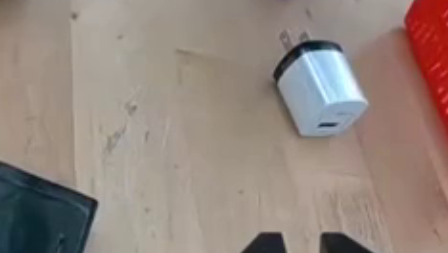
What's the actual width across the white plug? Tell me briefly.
Around 33 millimeters, I'd say.
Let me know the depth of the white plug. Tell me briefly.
Roughly 272 millimeters.
